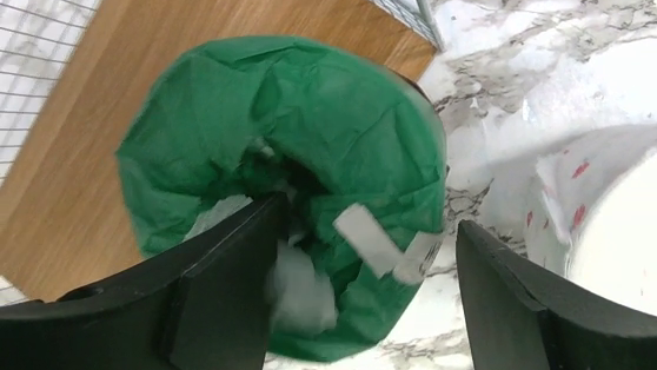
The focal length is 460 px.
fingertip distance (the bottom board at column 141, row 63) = 0.21 m.
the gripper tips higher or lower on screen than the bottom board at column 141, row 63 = Lower.
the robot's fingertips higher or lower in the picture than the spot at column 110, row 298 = Higher.
